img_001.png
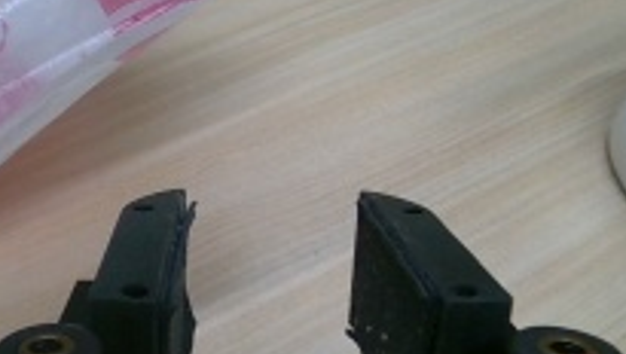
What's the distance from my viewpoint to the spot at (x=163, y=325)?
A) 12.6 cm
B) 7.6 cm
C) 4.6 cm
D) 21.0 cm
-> B)
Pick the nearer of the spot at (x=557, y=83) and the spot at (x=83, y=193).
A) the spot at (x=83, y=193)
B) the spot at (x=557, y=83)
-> A)
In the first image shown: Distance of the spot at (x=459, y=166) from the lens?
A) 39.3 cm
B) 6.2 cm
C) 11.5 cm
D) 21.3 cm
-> D)
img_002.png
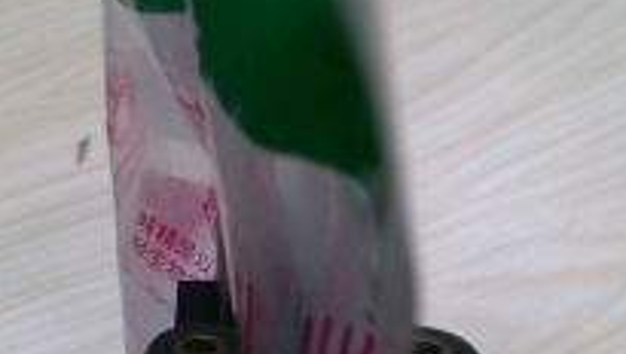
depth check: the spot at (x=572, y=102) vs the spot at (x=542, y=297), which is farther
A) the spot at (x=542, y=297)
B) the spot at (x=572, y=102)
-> B)
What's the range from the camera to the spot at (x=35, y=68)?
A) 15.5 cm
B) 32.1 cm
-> B)
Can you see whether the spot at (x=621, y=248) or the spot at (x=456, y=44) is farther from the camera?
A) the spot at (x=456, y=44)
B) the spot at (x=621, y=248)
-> A)
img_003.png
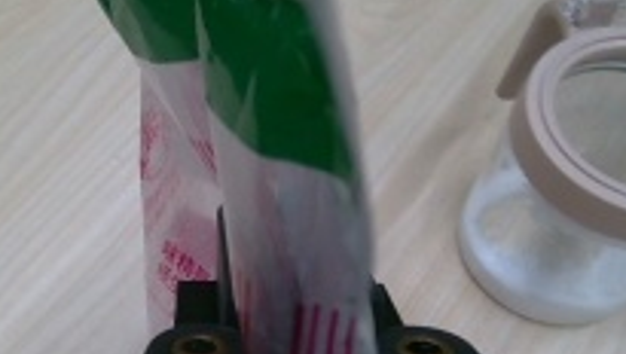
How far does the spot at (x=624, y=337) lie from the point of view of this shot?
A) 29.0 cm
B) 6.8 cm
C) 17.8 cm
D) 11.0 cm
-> A)
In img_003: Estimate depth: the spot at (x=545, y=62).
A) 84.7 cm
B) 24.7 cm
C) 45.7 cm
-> B)
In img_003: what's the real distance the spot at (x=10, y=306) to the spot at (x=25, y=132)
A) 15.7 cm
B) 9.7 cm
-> B)
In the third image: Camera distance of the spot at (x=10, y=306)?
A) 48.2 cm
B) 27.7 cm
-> B)
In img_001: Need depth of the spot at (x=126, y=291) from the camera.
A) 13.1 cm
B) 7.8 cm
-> B)
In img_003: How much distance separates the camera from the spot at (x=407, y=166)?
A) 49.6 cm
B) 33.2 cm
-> B)
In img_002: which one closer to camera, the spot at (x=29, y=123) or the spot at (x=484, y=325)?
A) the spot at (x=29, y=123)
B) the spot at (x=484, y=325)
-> B)
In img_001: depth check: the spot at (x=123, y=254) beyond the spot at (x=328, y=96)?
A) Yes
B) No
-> B)
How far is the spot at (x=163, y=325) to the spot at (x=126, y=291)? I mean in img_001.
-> 0.6 cm
